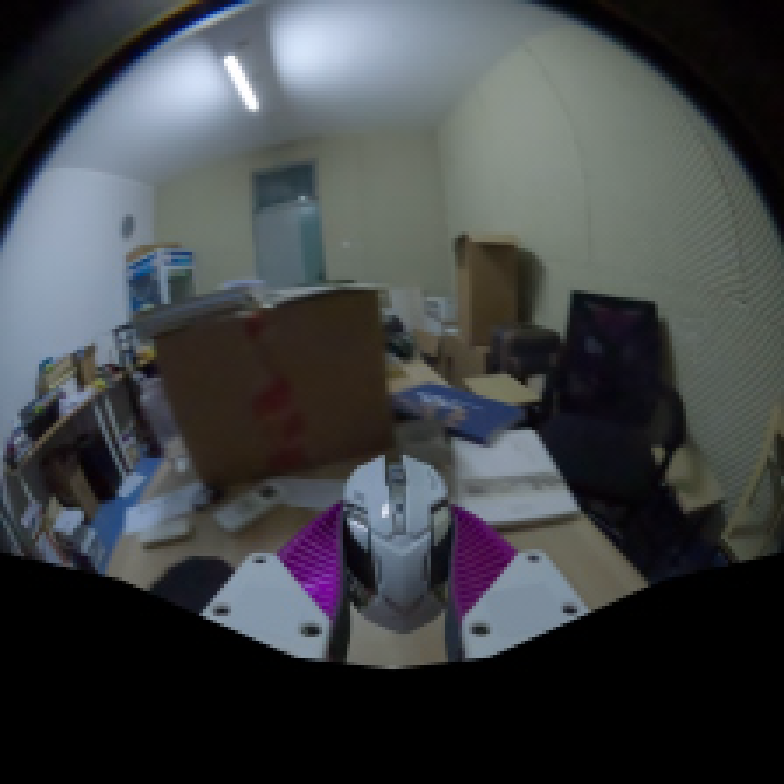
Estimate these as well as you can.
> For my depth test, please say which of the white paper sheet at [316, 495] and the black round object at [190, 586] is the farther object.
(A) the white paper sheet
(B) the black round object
A
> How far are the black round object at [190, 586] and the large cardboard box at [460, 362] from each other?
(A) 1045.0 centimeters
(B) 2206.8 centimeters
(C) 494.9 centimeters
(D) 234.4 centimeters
D
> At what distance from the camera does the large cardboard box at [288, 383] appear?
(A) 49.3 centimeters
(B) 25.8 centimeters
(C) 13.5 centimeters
A
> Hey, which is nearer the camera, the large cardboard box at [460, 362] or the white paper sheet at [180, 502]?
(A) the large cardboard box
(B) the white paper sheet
B
